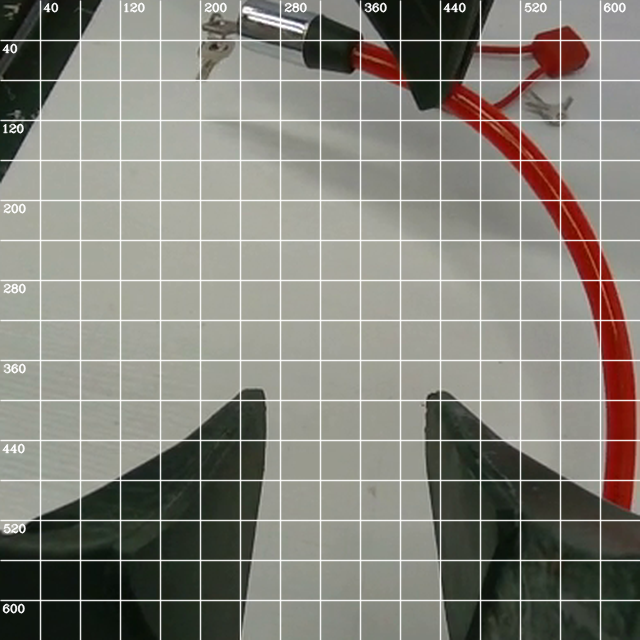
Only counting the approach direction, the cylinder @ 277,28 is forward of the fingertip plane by 221 mm.
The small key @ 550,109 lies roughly 398 mm from the fingertips.
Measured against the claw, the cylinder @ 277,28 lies left.
